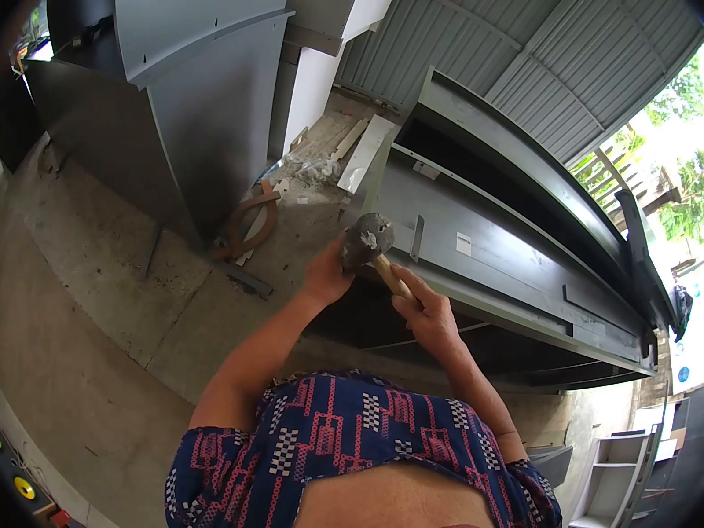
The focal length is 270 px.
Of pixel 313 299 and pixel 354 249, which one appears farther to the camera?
pixel 313 299

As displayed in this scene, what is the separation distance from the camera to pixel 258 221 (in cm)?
138.0

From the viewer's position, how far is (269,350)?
14.86 inches

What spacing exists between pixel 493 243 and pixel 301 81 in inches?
45.50

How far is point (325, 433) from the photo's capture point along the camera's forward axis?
0.21 metres

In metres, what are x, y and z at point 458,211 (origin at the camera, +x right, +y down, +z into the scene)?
(0.246, -0.119, 0.581)

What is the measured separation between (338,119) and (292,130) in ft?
2.25

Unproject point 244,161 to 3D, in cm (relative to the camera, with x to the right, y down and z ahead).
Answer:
(-52.8, -49.4, 117.8)

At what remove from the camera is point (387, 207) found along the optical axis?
1.687ft

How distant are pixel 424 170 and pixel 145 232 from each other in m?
1.33

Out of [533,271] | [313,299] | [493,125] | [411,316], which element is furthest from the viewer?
[493,125]

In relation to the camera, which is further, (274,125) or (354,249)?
(274,125)

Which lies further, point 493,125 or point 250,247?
point 250,247

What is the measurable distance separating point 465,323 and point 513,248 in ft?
0.77

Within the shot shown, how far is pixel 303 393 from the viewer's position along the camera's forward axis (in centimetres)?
25.0

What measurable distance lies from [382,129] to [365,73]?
0.63 m

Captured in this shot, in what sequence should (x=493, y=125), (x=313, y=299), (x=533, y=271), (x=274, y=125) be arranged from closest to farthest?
(x=313, y=299) → (x=533, y=271) → (x=493, y=125) → (x=274, y=125)

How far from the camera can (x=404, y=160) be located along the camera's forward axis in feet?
1.90

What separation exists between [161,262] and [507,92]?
271.7 centimetres

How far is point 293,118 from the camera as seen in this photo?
4.342ft

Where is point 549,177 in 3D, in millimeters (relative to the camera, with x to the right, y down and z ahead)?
(753, -321, 786)

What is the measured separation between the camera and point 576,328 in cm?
57.7

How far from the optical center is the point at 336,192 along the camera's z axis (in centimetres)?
159.1
